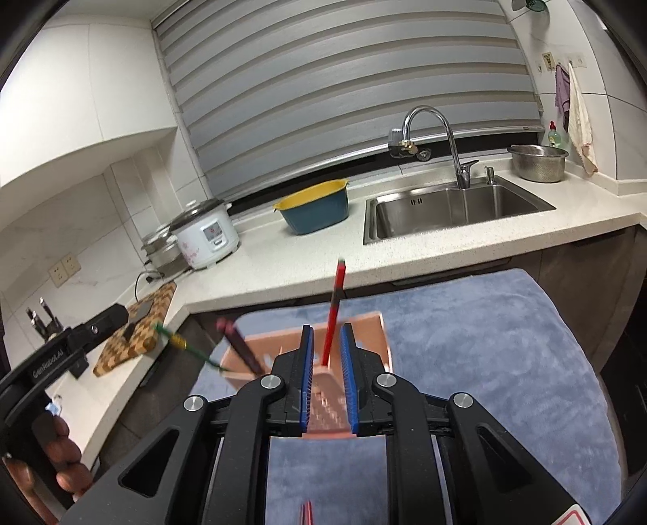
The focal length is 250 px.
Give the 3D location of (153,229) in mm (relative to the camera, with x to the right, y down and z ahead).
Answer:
(-900, -222, 1074)

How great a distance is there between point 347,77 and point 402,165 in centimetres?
44.8

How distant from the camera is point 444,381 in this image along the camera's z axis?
285 millimetres

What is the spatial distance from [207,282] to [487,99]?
1324 millimetres

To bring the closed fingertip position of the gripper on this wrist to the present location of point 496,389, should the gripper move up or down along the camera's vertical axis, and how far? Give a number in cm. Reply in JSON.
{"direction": "down", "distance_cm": 11.2}

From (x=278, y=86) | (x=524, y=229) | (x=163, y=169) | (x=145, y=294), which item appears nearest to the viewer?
(x=524, y=229)

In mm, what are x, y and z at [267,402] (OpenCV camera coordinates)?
(-17, 38, 66)

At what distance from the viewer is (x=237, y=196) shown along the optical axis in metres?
1.141

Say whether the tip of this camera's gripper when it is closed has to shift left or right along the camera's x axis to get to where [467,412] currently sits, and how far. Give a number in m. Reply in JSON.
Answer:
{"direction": "right", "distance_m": 0.038}

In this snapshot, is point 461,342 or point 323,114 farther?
point 323,114

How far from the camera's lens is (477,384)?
0.838 ft

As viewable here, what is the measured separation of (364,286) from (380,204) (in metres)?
0.489

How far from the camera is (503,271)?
16.45 inches

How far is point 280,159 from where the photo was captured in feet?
3.343

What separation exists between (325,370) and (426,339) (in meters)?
0.222

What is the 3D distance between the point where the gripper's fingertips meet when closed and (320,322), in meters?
0.387

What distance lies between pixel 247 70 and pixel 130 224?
922mm

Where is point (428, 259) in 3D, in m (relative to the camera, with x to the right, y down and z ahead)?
(0.210, -0.024, 0.484)

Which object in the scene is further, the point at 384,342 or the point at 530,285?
the point at 530,285

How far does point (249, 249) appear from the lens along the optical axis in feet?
3.002

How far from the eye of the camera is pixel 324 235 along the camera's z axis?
76.6cm

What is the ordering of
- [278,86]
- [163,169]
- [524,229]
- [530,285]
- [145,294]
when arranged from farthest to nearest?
1. [163,169]
2. [145,294]
3. [278,86]
4. [524,229]
5. [530,285]

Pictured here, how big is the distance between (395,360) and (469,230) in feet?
1.181

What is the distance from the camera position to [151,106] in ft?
2.476

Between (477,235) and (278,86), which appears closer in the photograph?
(477,235)

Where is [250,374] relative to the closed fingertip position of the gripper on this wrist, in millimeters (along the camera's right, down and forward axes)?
(-76, 67, 100)

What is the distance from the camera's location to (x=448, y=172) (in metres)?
0.879
